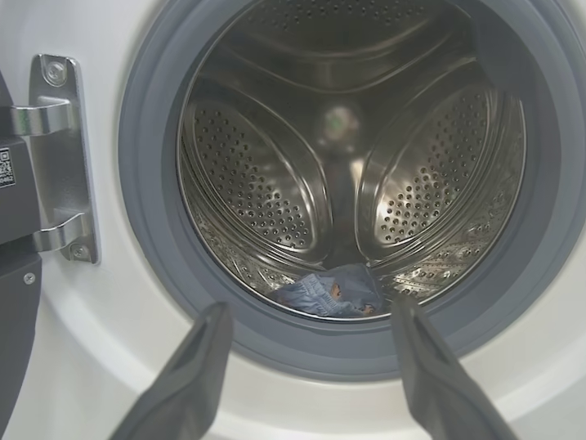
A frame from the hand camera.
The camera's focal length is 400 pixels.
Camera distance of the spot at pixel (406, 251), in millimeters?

670 millimeters from the camera.

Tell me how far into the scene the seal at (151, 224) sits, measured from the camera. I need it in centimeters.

Estimated at 30 centimeters.

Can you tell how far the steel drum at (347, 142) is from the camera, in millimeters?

Around 623 millimeters.

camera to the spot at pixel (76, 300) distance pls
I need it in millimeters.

Roughly 321 millimeters from the viewpoint.

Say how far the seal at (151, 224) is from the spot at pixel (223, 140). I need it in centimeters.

Estimated: 36 centimeters.

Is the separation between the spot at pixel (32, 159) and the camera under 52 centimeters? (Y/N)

Y

